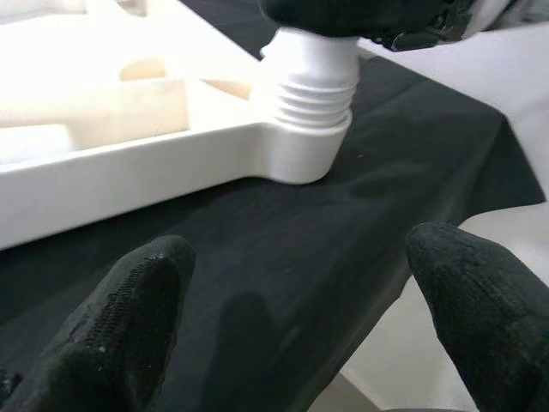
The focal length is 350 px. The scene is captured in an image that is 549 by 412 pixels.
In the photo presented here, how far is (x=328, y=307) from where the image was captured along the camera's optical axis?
0.16 meters

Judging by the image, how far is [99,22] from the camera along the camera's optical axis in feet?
0.95

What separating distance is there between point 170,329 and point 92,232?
3.97 inches

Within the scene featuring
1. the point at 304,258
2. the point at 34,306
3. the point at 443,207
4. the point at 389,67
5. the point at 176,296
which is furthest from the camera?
the point at 389,67

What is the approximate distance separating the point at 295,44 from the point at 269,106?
1.30 inches

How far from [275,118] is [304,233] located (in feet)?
0.21

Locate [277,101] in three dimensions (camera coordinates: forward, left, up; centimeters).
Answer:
(18.3, 0.0, 5.5)

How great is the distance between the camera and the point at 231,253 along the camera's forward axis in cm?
16.7

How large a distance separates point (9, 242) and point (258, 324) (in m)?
0.11

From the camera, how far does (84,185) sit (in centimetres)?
14.7

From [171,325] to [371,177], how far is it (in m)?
0.19

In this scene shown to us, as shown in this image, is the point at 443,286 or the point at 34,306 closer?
the point at 443,286

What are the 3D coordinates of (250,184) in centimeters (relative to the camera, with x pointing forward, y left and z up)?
(20.6, 1.6, 1.3)

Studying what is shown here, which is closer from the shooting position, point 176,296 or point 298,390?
point 176,296

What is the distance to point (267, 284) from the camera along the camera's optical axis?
159mm

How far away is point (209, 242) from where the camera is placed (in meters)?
0.17

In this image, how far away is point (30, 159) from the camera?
135 mm

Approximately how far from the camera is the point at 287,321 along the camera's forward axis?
0.15m

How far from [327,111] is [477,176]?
188mm

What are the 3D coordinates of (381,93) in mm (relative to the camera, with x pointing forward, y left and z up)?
(350, -106, 115)

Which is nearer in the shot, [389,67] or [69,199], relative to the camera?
[69,199]

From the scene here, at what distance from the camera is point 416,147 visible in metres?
0.29

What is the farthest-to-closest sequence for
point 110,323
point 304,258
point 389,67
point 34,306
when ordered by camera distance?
1. point 389,67
2. point 304,258
3. point 34,306
4. point 110,323
